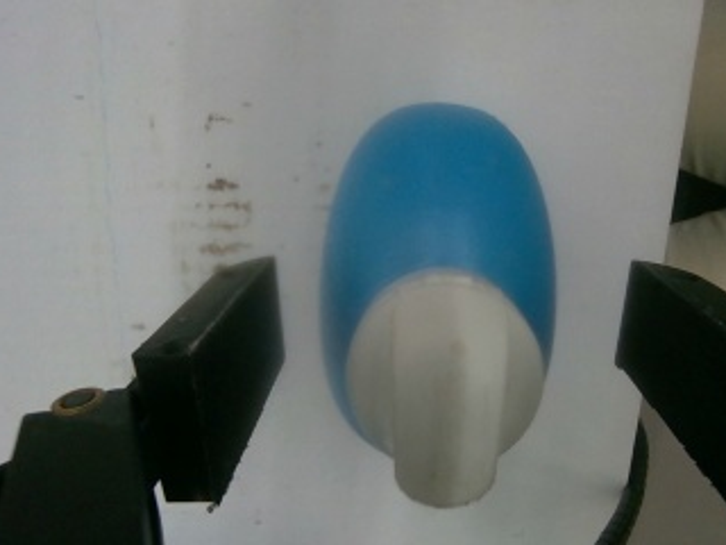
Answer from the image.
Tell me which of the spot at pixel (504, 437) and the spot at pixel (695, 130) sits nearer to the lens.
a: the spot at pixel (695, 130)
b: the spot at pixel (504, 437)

b

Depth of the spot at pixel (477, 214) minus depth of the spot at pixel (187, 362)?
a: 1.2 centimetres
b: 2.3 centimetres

b

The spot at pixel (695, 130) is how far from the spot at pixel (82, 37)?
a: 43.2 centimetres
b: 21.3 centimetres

a

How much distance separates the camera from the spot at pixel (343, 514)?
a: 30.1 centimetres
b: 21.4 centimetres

a

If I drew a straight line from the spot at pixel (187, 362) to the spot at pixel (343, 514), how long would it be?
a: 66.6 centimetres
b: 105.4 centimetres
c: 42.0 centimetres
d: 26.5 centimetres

d

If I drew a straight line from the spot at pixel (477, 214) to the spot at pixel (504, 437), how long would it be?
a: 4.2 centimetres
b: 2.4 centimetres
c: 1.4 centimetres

a

